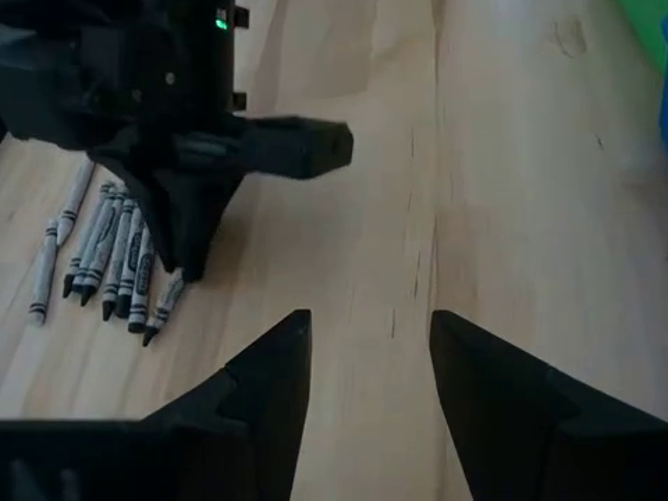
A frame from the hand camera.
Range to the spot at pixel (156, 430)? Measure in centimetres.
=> 3.4 centimetres
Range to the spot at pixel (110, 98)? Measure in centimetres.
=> 18.4 centimetres
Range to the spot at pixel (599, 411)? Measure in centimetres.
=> 6.1 centimetres
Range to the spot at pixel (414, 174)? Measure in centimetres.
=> 26.3 centimetres
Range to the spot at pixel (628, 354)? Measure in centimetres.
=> 18.5 centimetres
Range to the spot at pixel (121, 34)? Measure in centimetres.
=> 17.7 centimetres
